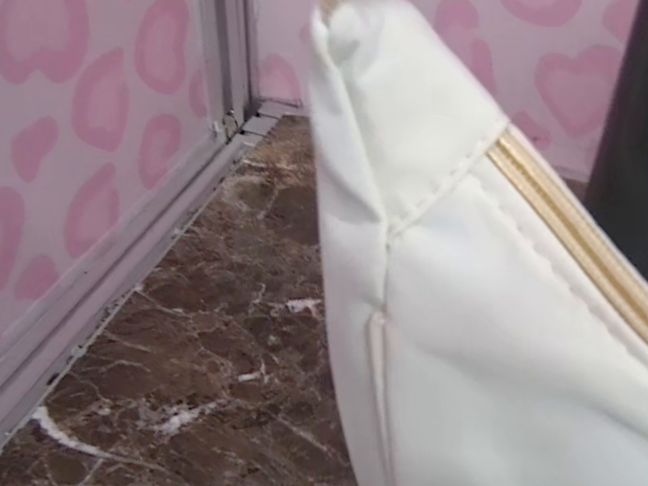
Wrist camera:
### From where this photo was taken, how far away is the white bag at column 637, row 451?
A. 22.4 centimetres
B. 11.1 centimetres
B

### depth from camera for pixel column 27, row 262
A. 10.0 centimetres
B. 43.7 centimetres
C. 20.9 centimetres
B

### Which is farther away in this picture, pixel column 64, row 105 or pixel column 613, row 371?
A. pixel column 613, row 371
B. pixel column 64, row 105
B

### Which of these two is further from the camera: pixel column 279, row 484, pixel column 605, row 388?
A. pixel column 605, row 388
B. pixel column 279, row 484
B

